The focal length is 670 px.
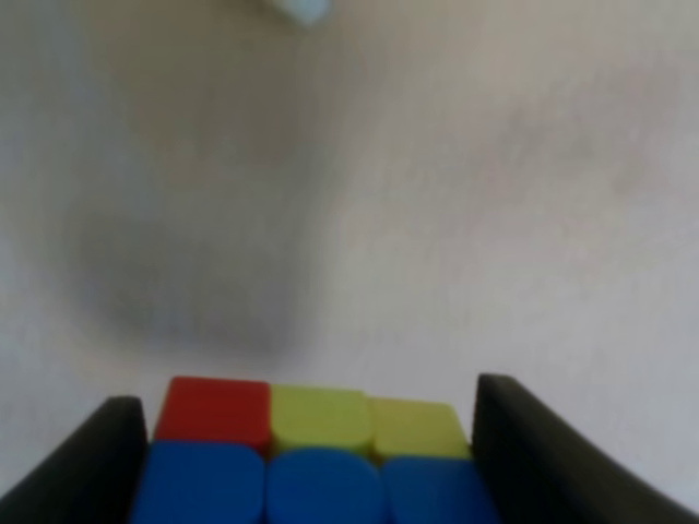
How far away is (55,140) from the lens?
178 mm

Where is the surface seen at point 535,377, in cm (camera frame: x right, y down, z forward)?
(5.6, 3.1, 20.9)

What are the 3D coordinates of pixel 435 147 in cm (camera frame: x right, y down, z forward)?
(2.2, -3.6, 18.7)

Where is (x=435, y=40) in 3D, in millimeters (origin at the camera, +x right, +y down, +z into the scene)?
(21, -63, 179)

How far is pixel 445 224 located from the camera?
193 millimetres

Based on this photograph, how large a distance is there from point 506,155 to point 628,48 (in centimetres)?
4.2

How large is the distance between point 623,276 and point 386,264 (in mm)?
71

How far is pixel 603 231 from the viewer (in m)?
0.20

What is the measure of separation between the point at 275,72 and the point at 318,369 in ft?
0.28

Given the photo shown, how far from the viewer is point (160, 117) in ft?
0.59

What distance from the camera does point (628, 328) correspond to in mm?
207

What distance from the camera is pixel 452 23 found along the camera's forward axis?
17.8cm

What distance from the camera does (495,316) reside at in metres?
0.20

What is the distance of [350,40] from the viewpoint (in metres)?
0.18

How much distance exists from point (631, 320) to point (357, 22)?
0.12m

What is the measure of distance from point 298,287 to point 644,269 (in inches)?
4.07

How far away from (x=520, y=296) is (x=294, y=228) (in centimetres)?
7.0

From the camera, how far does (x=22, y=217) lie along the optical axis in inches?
7.23
